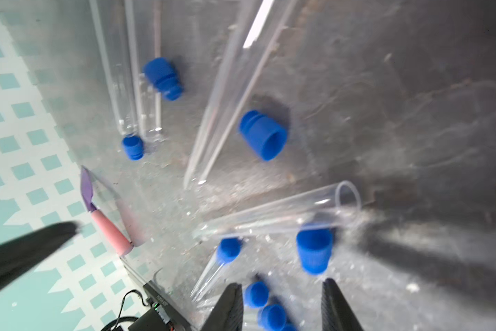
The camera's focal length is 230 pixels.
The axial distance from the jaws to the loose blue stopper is 0.6 inches.
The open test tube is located 1.8 inches from the end effector's fingertips.
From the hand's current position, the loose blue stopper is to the right.
